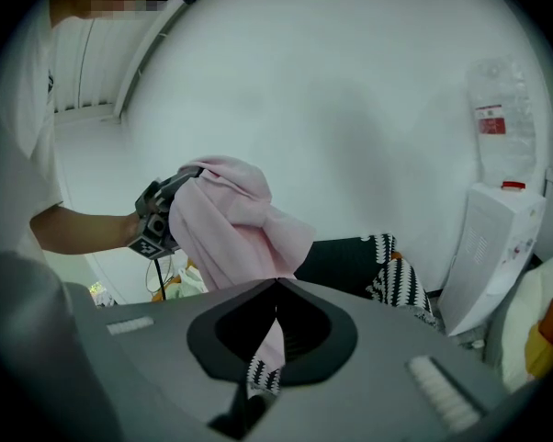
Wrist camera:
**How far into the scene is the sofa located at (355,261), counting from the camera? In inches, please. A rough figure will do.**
29 inches.

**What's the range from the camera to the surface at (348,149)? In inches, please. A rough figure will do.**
23 inches.

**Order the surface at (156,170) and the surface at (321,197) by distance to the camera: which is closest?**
The surface at (321,197).

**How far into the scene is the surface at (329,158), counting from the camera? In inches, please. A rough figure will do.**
25 inches.

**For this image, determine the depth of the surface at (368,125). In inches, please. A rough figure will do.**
20 inches.

